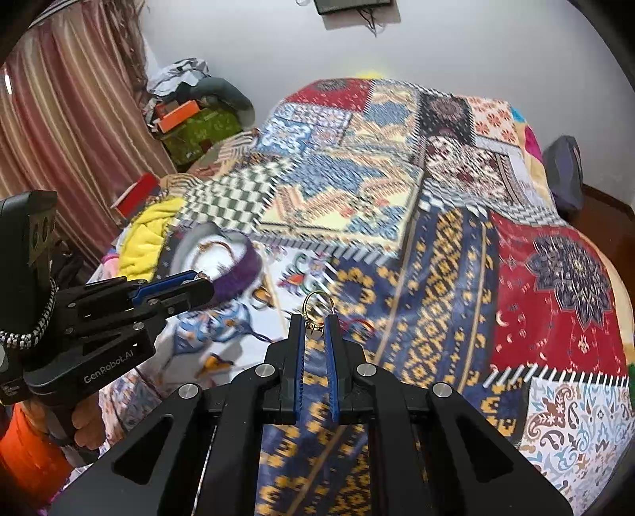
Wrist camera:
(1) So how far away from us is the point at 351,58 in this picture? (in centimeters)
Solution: 99.7 centimeters
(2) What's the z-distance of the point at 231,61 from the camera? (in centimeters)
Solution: 119.5 centimeters
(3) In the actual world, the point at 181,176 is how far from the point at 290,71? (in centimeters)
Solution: 96.1 centimeters
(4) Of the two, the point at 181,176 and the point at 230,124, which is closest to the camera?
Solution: the point at 181,176
